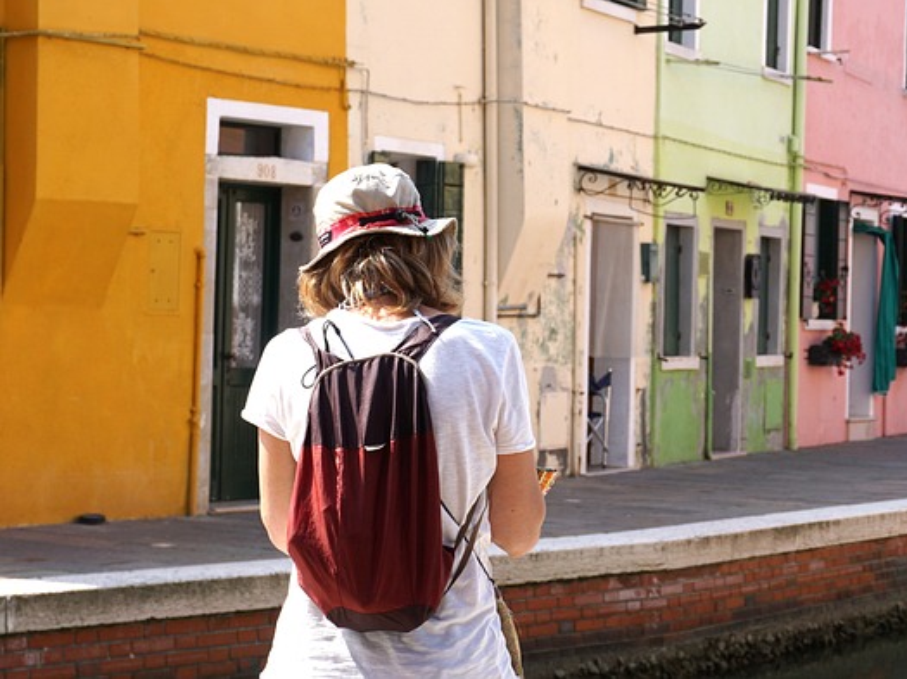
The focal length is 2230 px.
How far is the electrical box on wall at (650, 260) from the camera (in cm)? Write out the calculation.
Endpoints: (649, 242), (649, 283)
Actual size ≈ 34.2 cm
Size in the image = 283 − 242 = 41 px
Distance = focal length × actual size ÷ size in the image = 2230 × 34.2 ÷ 41 = 1860.1 cm
